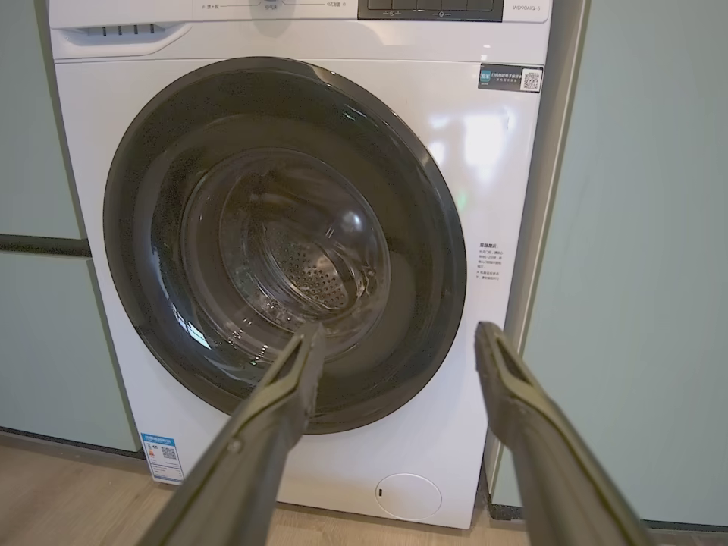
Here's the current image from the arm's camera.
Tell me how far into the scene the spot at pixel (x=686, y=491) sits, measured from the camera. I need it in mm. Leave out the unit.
539
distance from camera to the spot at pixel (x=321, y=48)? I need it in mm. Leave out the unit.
427
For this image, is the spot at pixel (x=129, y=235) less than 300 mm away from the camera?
no
